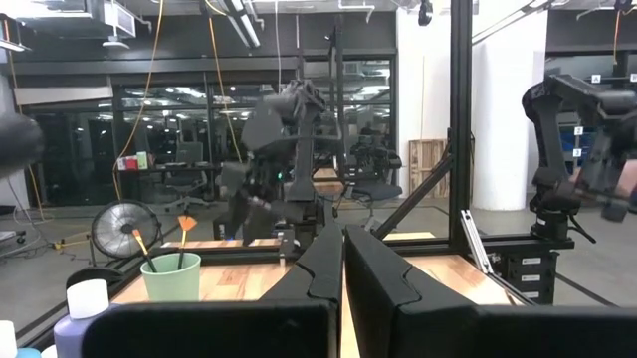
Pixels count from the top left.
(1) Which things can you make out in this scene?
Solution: I can make out robot arms, a wooden table, a container with brushes in it, some bottles, a round fan, a black metal frame, chairs, a white column and large windows.
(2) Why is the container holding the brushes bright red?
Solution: The container holding the brushes isn't red; it is pale green.
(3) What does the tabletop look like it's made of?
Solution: The tabletop appears to be made of light-coloured wood.
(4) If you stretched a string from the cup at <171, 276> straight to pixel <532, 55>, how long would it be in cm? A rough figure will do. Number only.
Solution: 435
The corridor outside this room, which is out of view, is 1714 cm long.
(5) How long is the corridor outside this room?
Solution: The corridor outside this room is 1714 cm long.
